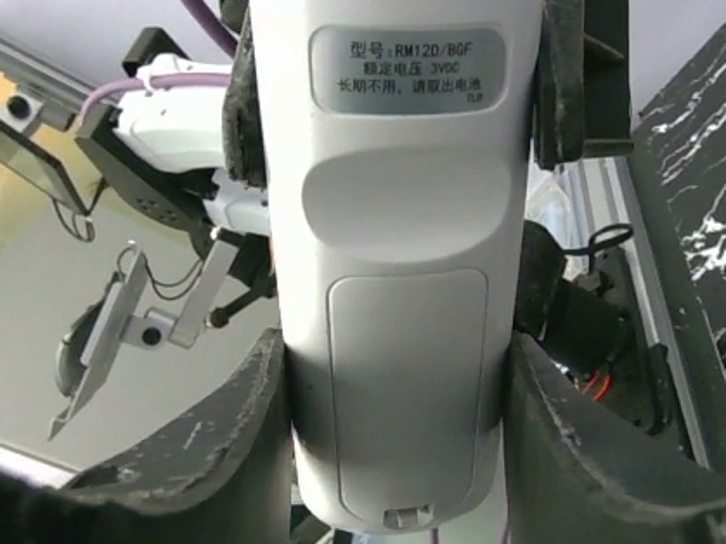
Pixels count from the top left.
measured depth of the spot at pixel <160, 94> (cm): 43
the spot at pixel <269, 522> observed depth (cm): 11
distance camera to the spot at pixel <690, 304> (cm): 48
